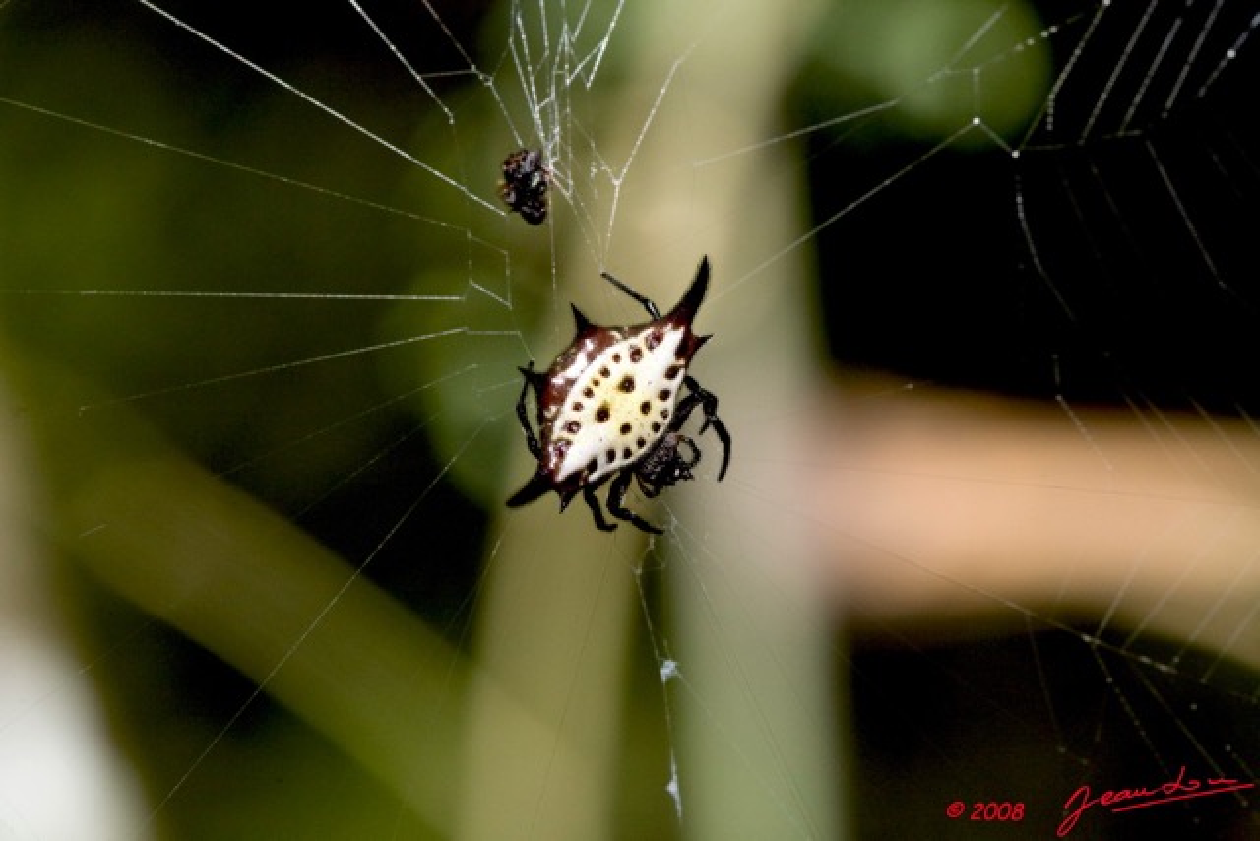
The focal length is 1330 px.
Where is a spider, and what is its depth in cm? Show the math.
Pixel: (621, 410)
Edge pixels: (560, 509), (707, 258)
Apparent size = √((707 − 560)² + (509 − 258)²) = 291 px
Actual size ≈ 1.3 cm
Depth = focal length × actual size ÷ apparent size = 1330 × 1.3 ÷ 291 = 5.9 cm
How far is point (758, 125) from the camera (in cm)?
6.6
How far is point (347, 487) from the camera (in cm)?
6.6
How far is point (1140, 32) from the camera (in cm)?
7.1
